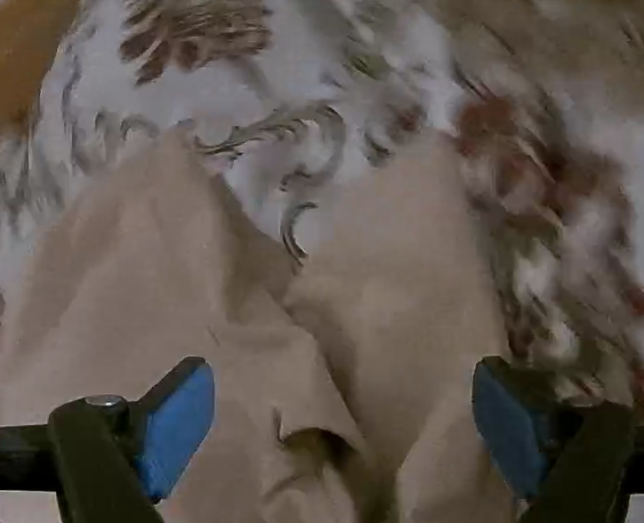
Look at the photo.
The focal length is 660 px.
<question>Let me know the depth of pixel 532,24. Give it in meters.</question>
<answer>0.29 m.</answer>
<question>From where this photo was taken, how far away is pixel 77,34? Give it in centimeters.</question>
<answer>61 cm.</answer>
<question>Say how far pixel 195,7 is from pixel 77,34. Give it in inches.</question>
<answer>7 in.</answer>
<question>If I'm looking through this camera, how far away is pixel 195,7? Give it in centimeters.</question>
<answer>51 cm.</answer>
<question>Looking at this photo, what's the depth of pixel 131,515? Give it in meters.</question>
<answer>0.07 m.</answer>
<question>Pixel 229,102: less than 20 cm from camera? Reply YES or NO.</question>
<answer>NO.</answer>
